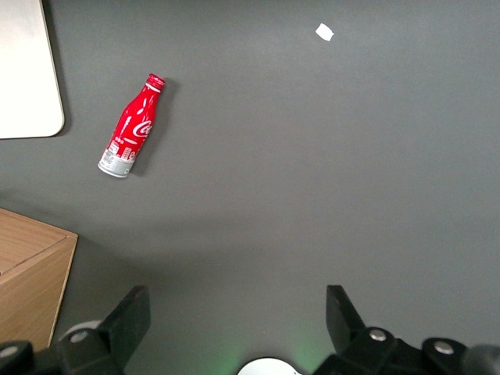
### Give the true size of the bottle along its longest axis.
I make the bottle about 190 millimeters.

### Ignore everything else; how wide is the bottle?
About 52 millimeters across.

### The bottle at (131, 129) from the tray at (27, 70), distance?
approx 221 millimeters

### Find the distance between the bottle and the camera.
It's roughly 508 millimeters from the lens.

